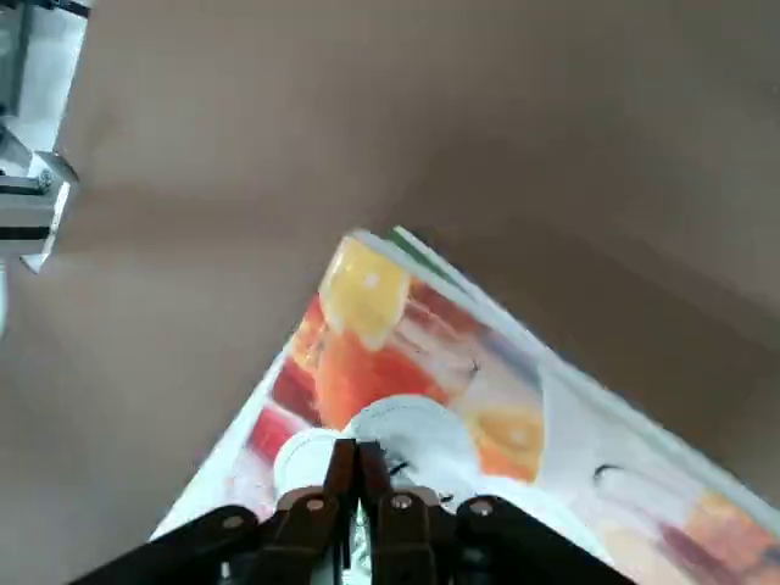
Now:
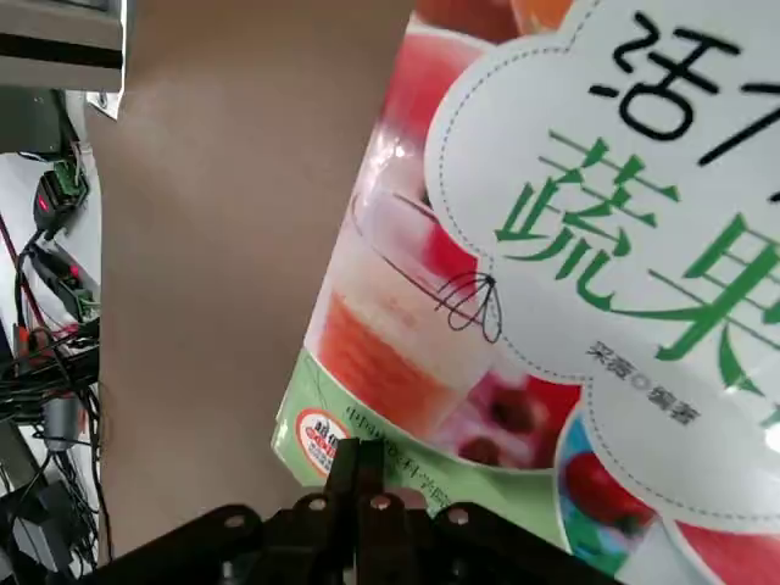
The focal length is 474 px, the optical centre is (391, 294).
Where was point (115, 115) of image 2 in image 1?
[35, 265]
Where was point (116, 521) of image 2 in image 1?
out of view
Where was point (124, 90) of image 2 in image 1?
[49, 251]
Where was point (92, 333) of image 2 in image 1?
out of view
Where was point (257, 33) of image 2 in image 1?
[170, 264]
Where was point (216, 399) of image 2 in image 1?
[85, 514]
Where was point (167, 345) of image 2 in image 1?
[46, 457]
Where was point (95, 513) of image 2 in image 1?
out of view
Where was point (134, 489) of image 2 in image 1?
out of view
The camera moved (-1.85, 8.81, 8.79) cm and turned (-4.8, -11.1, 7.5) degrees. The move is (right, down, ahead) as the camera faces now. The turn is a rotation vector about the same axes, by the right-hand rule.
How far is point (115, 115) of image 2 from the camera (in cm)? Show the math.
In image 1: (35, 265)
Lens distortion: small
Corrected for the turn = (35, 265) rotated by (4.8, 11.1, -7.5) degrees = (157, 267)
Parallax in y = 267 - 115 = 152 px
Pixels from centre = 267 - 294 = -27 px
Depth = (focal length * move down - pixels from centre * move ahead) / parallax = (474 * 8.81 - (-27) * 8.79) / 152 = (4175.94 - (-237.33)) / 152 = 4413.27 / 152 = 29.0 cm
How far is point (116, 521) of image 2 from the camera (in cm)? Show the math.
In image 1: out of view, so can't triangulate
Depth by eye: about 50.1 cm
